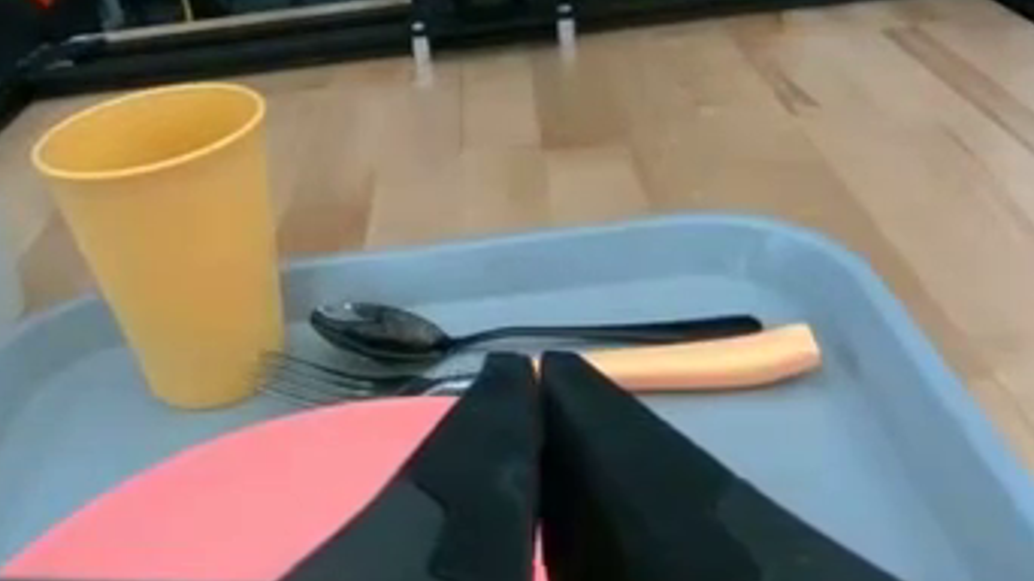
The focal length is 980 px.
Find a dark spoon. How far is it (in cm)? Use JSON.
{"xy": [370, 331], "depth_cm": 38.6}
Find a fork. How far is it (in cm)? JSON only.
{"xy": [754, 361], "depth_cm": 34.8}
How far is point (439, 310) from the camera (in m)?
0.421
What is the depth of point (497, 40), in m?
0.747
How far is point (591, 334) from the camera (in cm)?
38.5
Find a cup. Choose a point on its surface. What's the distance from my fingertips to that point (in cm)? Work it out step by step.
Where the fingertips would meet: at (535, 396), depth ~ 11.0 cm
Cup: at (128, 189), depth ~ 31.1 cm
Ahead = object depth - fingertip depth = 31.1 - 11.0 = 20.1 cm
Right of the fingertips ~ -11.0 cm
Down from the fingertips ~ -3.1 cm
Straight-line distance = sqrt(ahead**2 + right**2 + down**2) = sqrt(20.1**2 + (-11.0)**2 + (-3.1)**2) = 23.1 cm
